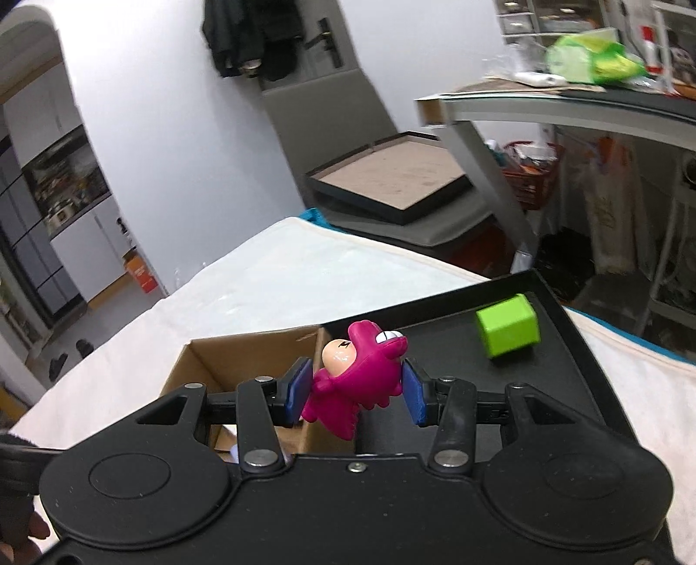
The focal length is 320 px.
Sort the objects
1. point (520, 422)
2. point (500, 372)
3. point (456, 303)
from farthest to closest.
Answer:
1. point (456, 303)
2. point (500, 372)
3. point (520, 422)

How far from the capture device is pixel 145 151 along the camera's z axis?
1175 mm

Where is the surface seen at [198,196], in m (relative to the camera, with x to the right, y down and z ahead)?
(-0.779, -0.445, 1.411)

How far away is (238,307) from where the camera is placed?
52.5 centimetres

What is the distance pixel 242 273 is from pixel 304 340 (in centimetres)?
40.1

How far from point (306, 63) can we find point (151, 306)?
63.97 inches

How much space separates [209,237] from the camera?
4.948 feet

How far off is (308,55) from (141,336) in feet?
3.803

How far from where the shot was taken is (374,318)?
1.173ft

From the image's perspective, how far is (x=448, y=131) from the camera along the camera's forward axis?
1.196ft

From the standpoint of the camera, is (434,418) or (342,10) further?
(342,10)

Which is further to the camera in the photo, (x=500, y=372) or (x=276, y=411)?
(x=500, y=372)

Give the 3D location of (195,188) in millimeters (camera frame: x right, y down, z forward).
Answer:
(-790, -479, 1390)

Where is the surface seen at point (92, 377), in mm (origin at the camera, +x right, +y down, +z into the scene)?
(-547, 187, 482)

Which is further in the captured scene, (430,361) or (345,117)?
(345,117)

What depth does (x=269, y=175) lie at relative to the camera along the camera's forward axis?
1614mm

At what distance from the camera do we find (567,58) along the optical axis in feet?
0.867

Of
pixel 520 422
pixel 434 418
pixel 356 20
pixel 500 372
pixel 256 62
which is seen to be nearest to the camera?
pixel 520 422

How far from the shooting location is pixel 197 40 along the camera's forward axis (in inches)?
43.00

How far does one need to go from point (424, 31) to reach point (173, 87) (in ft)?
3.869

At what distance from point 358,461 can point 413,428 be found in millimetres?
233

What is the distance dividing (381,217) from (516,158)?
341 millimetres

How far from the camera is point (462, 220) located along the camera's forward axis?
1.951ft
